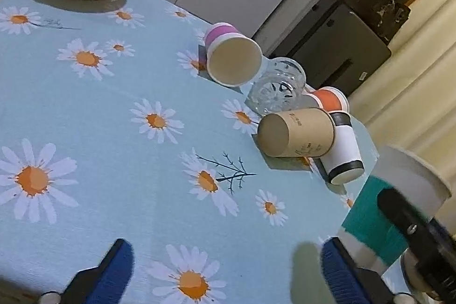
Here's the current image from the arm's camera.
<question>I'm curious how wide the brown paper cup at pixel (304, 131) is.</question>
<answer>5.5cm.</answer>
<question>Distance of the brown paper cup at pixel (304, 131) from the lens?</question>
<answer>32.5cm.</answer>
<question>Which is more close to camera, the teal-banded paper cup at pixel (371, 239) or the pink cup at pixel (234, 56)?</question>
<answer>The teal-banded paper cup.</answer>
